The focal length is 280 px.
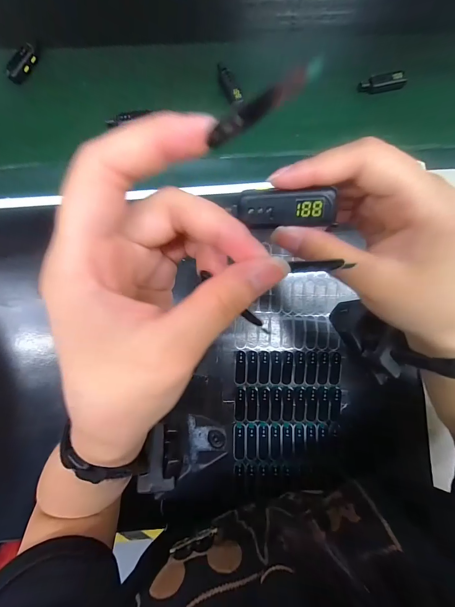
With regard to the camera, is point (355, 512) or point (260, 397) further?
point (260, 397)

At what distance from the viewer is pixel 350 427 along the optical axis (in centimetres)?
31.5

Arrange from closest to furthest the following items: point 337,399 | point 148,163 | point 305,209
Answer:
point 148,163
point 305,209
point 337,399

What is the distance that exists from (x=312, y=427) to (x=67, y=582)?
0.242 metres

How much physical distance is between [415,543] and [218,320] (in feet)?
0.594

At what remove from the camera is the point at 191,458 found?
0.518 feet

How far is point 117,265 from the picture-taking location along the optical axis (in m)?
0.093

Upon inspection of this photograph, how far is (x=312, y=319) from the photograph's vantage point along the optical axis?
0.319 meters

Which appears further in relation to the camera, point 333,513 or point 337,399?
point 337,399

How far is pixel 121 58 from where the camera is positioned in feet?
1.322

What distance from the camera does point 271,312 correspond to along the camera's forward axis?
1.068 ft

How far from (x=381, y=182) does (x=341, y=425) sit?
10.96 inches

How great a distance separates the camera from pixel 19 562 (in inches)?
7.48

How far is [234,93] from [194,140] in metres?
0.325

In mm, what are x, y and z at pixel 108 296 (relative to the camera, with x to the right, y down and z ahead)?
(-39, -2, 92)

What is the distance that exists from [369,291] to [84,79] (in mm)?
475

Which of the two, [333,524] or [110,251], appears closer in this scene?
[110,251]

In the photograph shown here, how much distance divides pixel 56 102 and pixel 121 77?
102 millimetres

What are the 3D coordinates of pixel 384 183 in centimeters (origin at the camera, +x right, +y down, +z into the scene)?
(6.3, -4.8, 11.4)

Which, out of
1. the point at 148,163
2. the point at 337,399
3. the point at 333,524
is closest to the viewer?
the point at 148,163

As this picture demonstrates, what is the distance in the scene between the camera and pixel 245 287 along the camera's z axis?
0.100 meters

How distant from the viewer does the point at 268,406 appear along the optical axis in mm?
314

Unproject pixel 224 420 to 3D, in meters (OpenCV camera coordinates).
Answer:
(-0.003, 0.128, 0.312)
